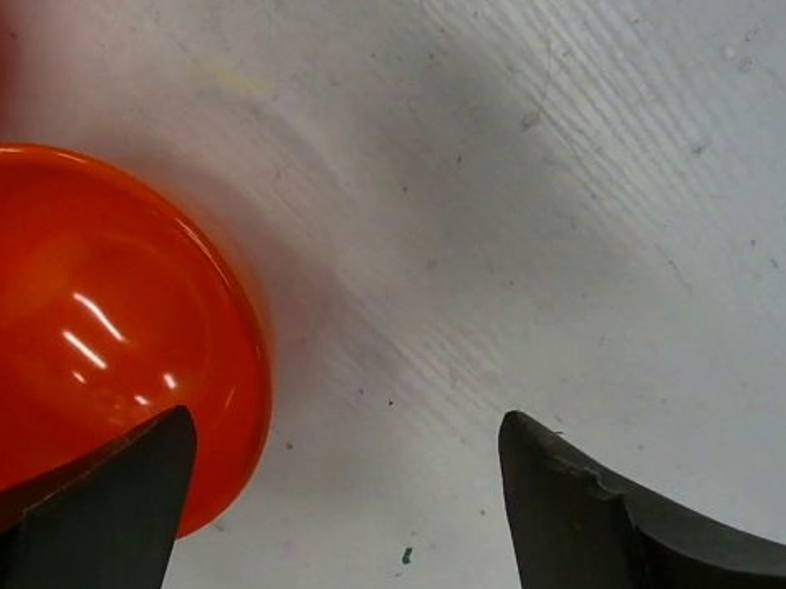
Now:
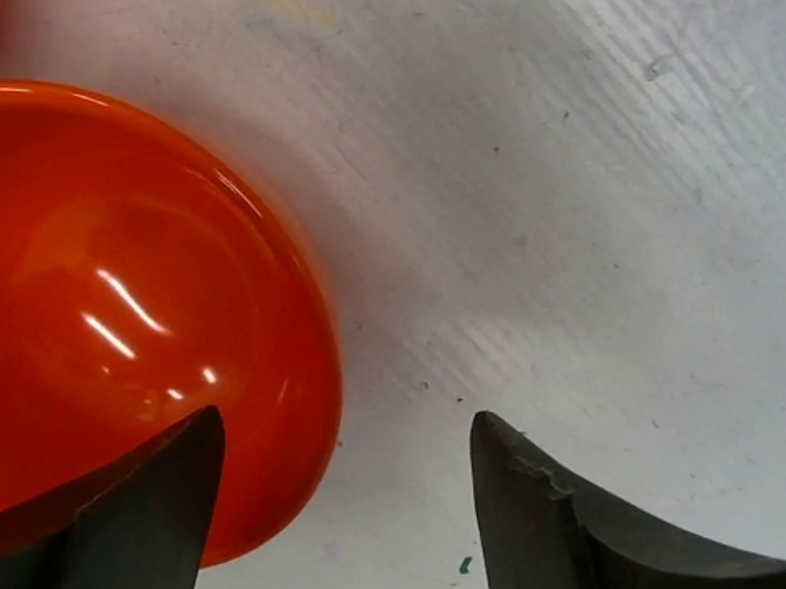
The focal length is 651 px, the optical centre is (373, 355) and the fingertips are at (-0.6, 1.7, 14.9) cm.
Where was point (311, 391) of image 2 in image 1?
[249, 398]
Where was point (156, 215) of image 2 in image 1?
[124, 248]
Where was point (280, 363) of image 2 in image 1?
[225, 372]
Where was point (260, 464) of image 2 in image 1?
[209, 463]
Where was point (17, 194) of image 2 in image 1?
[8, 233]
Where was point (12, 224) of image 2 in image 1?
[3, 257]
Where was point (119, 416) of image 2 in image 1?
[93, 418]
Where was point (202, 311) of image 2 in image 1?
[164, 328]
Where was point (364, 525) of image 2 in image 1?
[315, 521]
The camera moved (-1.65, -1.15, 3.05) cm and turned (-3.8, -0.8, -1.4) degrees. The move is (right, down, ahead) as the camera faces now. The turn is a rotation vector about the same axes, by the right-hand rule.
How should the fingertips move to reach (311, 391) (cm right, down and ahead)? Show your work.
Same point in image 1: (249, 398)
Lens distortion: small
Without the rotation = (249, 398) rotated by (3.8, 0.8, 1.4) degrees = (258, 352)
Disparity in x = 258 - 311 = -53 px
Pixels from centre = 258 - 373 = -115 px
Depth = (focal length * move right - pixels from centre * move ahead) / disparity = (651 * (-1.65) - (-115) * 3.05) / (-53) = (-1074.15 - (-350.75)) / (-53) = -723.4 / (-53) = 13.6 cm
Right of the camera = (x - centre x) * depth / focal length = (311 - 373) * 13.6 / 651 = -1.3 cm
Down from the camera = (y - centre y) * depth / focal length = (391 - 355) * 13.6 / 651 = 0.8 cm
From the fingertips = (right, down, depth) - fingertips = (-1.3, 0.8, 13.6) - (-0.6, 1.7, 14.9) = (-0.7, -0.9, -1.3) cm
Between the fingers? maybe
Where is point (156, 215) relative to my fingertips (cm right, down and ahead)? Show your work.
Same point in image 1: (124, 248)
Lens distortion: small
Without the rotation = (124, 248) rotated by (3.8, 0.8, 1.4) degrees = (134, 198)
Disparity in x = 134 - 156 = -22 px
Pixels from centre = 134 - 373 = -239 px
Depth = (focal length * move right - pixels from centre * move ahead) / disparity = (651 * (-1.65) - (-239) * 3.05) / (-22) = (-1074.15 - (-728.95)) / (-22) = -345.2 / (-22) = 15.7 cm
Right of the camera = (x - centre x) * depth / focal length = (156 - 373) * 15.7 / 651 = -5.2 cm
Down from the camera = (y - centre y) * depth / focal length = (215 - 355) * 15.7 / 651 = -3.4 cm
From the fingertips = (right, down, depth) - fingertips = (-5.2, -3.4, 15.7) - (-0.6, 1.7, 14.9) = (-4.6, -5.1, 0.8) cm
Between the fingers? no
